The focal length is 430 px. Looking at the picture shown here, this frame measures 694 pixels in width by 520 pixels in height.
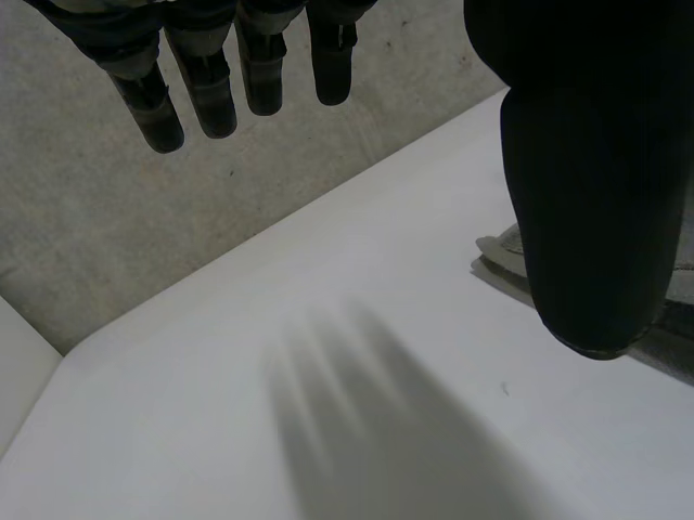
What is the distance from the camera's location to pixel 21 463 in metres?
0.395

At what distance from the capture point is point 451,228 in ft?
1.223

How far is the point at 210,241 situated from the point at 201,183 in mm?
89

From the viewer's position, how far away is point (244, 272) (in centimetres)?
53.8

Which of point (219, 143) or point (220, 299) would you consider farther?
point (219, 143)

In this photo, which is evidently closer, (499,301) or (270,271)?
(499,301)

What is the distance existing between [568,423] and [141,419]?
322 millimetres

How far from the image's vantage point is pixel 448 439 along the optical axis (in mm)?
194

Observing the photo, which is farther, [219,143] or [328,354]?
[219,143]

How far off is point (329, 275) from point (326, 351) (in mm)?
119

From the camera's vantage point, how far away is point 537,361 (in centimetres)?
20.8

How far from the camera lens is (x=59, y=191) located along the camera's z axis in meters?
0.574

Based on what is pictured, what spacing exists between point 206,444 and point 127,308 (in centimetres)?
44.4

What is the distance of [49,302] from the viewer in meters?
0.611

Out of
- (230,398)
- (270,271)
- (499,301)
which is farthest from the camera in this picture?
(270,271)

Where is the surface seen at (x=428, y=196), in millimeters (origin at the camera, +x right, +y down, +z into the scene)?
(87, -73, 461)

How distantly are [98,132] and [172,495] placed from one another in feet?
1.648

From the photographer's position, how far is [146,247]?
2.068ft

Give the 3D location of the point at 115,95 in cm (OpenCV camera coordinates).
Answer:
(-30.9, -22.3, 56.1)

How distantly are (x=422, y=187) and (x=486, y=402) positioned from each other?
331 millimetres

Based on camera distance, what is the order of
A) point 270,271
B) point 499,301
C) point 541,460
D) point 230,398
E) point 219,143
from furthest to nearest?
point 219,143
point 270,271
point 230,398
point 499,301
point 541,460

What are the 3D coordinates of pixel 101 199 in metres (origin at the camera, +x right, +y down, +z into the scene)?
(-0.346, -0.090, 0.593)

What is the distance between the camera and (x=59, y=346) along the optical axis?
627 millimetres
